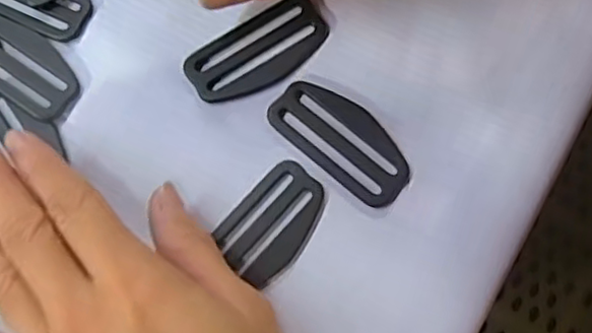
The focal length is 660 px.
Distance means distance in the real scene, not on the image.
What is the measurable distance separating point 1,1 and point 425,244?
0.203 m

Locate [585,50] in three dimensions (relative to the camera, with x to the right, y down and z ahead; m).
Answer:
(0.119, -0.048, 0.270)

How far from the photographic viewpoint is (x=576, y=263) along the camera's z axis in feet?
1.314

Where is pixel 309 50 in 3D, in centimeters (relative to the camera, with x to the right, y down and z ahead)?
(0.5, -4.8, 27.2)

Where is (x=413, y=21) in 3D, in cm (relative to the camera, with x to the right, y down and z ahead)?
(4.9, -6.0, 27.3)

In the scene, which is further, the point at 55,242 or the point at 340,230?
the point at 340,230

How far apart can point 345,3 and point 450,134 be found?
7.0 cm

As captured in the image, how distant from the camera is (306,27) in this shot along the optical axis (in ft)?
0.897

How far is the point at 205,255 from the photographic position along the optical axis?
0.227 m

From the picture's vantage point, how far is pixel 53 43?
0.275 meters

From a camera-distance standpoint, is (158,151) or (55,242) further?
(158,151)

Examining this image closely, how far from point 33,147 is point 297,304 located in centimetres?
11.0

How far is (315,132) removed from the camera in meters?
0.264

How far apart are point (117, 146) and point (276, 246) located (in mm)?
76

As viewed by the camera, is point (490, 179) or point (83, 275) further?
point (490, 179)

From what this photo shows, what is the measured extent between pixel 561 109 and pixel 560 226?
0.159 metres

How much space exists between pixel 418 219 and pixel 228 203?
0.073 meters

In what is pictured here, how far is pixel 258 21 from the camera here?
0.275 meters

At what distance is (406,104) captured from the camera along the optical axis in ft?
0.871

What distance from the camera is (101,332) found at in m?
0.192

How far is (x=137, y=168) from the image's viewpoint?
0.264 m
